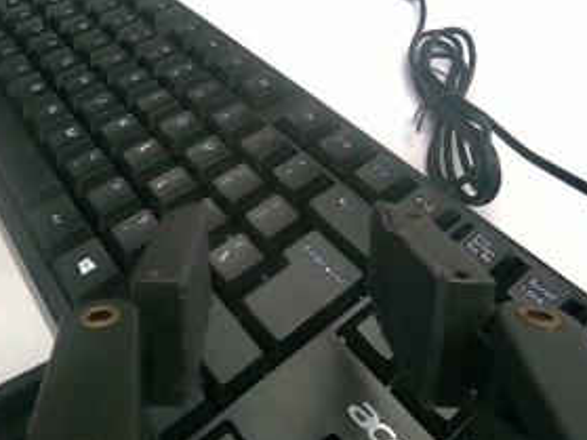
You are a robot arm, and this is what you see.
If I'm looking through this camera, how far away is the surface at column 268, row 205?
6.0 in
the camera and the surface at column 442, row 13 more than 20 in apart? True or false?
False
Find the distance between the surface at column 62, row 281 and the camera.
5.3 in
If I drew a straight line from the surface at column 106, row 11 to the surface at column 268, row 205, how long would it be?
6.2 in
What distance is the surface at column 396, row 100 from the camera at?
8.9 in
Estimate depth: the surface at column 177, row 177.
6.3 in
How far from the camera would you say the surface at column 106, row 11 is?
9.0 in
